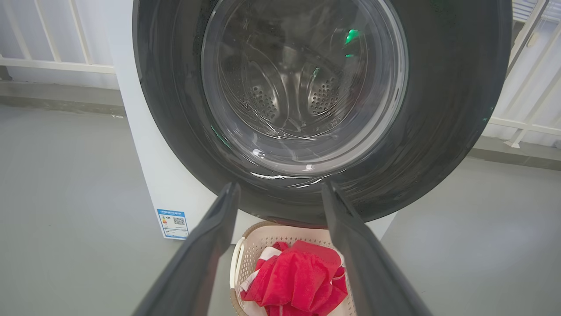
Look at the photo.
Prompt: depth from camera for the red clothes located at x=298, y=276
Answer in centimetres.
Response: 39.1 cm

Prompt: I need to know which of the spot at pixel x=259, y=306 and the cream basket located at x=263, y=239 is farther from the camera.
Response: the cream basket located at x=263, y=239

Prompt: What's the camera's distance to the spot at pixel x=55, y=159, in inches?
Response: 32.8 in

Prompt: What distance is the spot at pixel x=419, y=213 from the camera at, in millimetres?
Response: 824 mm

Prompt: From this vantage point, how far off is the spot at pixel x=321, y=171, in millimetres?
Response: 418 mm

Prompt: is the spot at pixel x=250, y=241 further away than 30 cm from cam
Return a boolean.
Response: true

